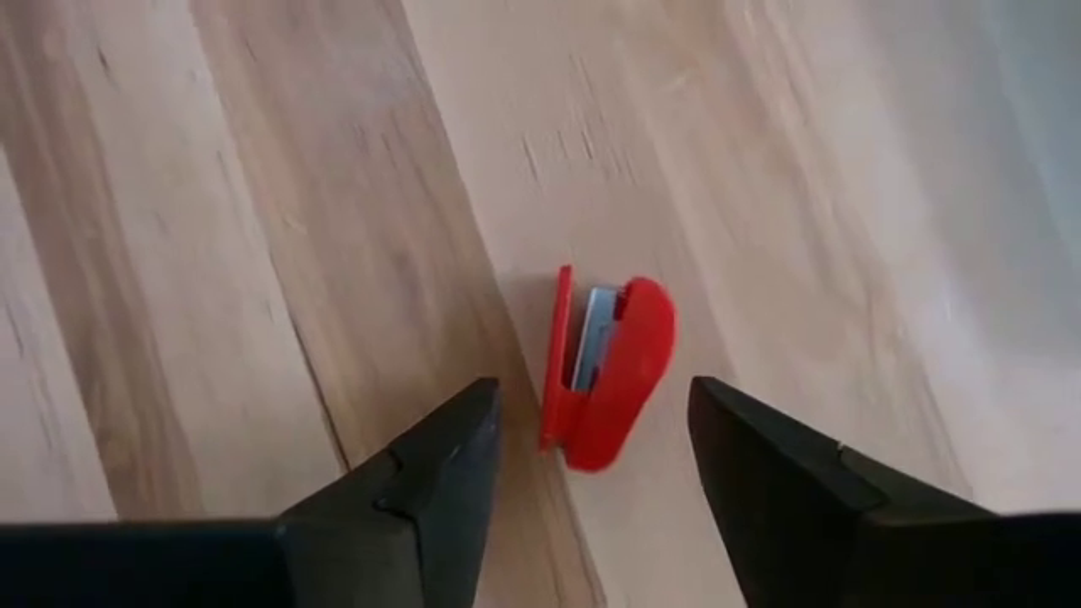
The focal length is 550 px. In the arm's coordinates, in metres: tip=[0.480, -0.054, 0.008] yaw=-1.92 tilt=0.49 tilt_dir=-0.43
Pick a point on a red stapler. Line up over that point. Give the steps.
Red stapler: pixel (598, 389)
Spot straight below the gripper: (604, 399)
Offset right in the image ~ -0.002 m
Offset up in the image ~ 0.002 m
Image right, in the arm's axes = (cos(yaw), sin(yaw)) = (cos(-1.92), sin(-1.92)) = (-0.342, -0.940)
Image up, in the arm's axes = (-sin(yaw), cos(yaw)) = (0.940, -0.342)
Move = offset right * image right + offset up * image up = -0.002 * (-0.342, -0.940) + 0.002 * (0.940, -0.342) = (0.003, 0.001) m
Goal = tip + move = (0.480, -0.054) + (0.003, 0.001) = (0.483, -0.053) m
Distance to move = sqrt(0.003**2 + 0.001**2) = 0.003 m
Lined up before the move (within 0.02 m)? 0.003 < 0.02, so yes
